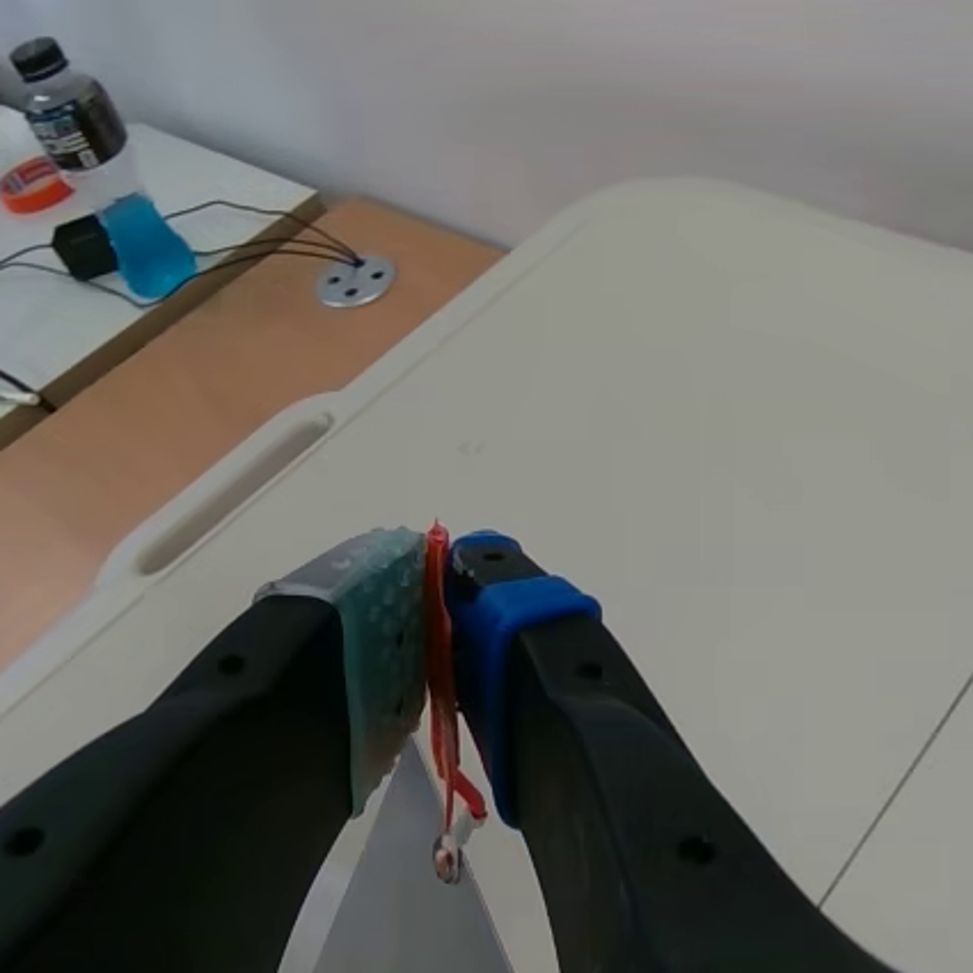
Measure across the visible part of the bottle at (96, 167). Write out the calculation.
True size ≈ 5.8 cm
Endpoints: (72, 183), (129, 148)
Size in pixels = √((129 − 72)² + (183 − 148)²) = 67 px
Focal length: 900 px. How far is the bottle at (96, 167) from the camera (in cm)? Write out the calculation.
Depth = focal length × true size ÷ size in pixels = 900 × 5.8 ÷ 67 = 77.9 cm
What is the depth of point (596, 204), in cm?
44.5
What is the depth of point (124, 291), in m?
0.859
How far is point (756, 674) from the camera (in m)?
0.280
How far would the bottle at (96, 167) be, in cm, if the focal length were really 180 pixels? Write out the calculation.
Depth = focal length × true size ÷ size in pixels = 180 × 5.8 ÷ 67 = 15.6 cm
